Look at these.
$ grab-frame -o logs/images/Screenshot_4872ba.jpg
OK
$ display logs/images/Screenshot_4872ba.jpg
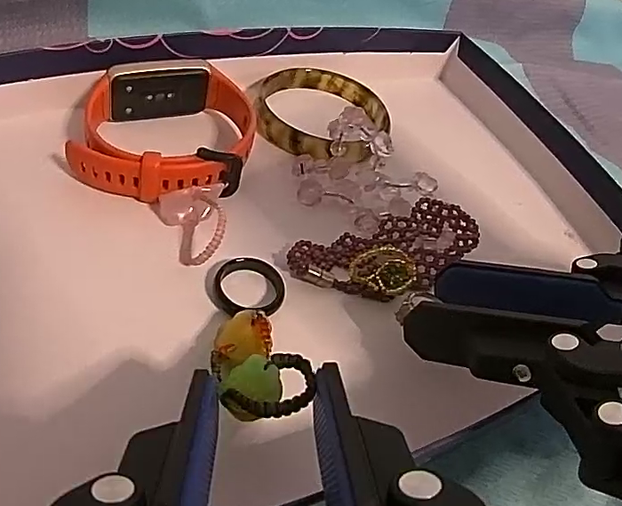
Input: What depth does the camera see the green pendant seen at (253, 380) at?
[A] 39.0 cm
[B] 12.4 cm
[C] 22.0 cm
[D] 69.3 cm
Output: B
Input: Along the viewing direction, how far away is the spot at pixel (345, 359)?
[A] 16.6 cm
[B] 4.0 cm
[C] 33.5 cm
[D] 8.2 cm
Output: A
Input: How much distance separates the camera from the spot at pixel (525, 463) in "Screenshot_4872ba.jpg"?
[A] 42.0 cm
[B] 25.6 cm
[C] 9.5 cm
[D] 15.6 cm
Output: D
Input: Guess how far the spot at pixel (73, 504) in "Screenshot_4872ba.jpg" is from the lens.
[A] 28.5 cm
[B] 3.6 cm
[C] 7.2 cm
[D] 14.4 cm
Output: C
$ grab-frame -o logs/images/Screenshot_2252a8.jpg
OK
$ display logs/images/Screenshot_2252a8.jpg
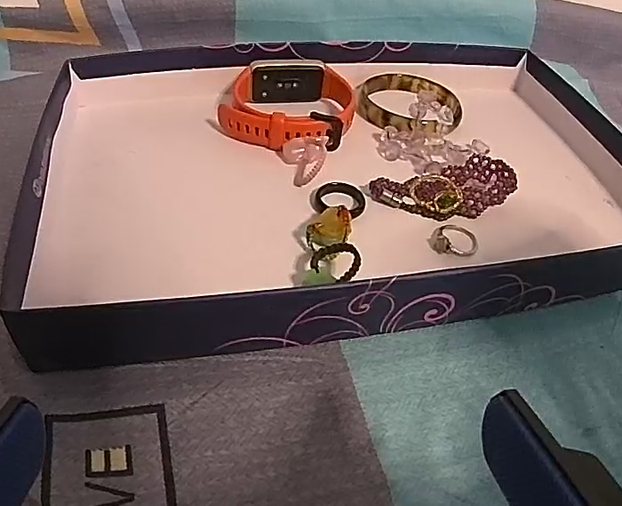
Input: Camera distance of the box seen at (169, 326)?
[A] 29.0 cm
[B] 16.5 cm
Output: B
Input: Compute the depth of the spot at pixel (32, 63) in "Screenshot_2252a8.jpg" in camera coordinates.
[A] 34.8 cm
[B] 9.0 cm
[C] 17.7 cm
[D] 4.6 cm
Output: A
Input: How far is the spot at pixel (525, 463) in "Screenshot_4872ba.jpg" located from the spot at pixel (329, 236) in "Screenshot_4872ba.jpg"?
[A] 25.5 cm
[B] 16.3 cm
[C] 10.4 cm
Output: C
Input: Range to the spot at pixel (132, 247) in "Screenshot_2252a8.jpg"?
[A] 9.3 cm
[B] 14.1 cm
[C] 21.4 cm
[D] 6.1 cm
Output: C
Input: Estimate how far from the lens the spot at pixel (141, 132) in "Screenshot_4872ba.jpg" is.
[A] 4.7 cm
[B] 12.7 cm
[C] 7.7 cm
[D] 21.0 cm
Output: D
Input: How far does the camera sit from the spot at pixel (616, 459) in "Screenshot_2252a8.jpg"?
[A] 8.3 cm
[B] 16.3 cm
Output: B
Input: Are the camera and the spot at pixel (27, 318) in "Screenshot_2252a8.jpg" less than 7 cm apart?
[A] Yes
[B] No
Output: B
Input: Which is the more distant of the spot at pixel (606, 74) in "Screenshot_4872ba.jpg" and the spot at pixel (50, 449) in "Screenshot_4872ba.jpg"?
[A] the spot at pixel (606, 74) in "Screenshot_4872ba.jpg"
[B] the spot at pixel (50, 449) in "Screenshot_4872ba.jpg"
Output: A
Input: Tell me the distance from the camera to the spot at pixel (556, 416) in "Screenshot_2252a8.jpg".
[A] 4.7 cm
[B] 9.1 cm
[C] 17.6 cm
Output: C
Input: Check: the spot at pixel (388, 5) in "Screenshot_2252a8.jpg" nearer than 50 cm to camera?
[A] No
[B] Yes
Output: B
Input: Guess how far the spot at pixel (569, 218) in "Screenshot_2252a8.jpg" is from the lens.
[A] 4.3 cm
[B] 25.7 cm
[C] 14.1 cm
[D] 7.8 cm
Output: B
